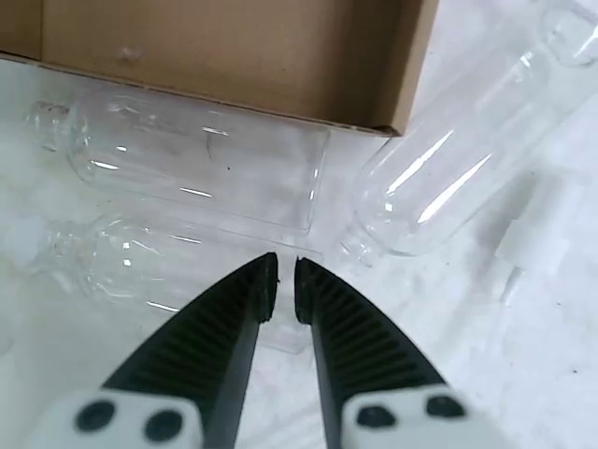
The cardboard box at (234, 48) lies at roughly 18.4 cm from the camera.
The camera sees the surface at (491, 349) at a depth of 20.5 cm.
Judging by eye, the surface at (192, 76) is 18.5 cm from the camera.
Relative to the camera, the surface at (504, 276) sits at a depth of 19.9 cm.
From where the picture was taken, the surface at (568, 235) is about 19.4 cm away.
The surface at (265, 353) sits 21.0 cm from the camera.
